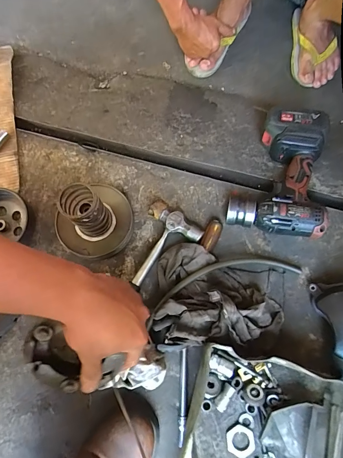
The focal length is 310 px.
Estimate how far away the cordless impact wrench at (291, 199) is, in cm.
56.9
